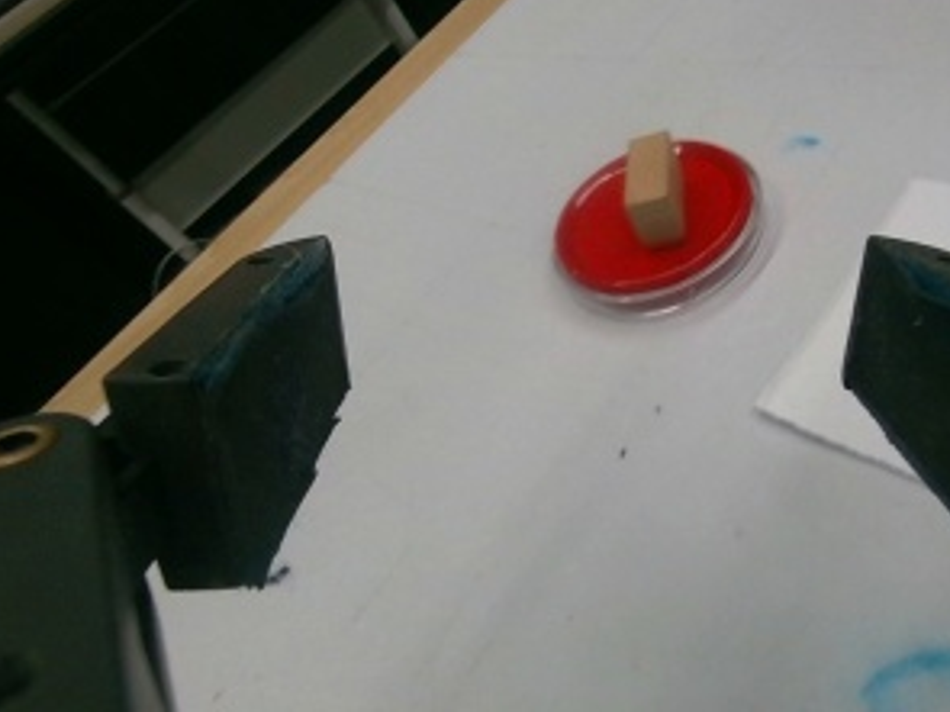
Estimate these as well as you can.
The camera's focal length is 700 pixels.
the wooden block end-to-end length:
40mm.
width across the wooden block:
19mm.
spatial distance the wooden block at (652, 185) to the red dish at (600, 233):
38mm.
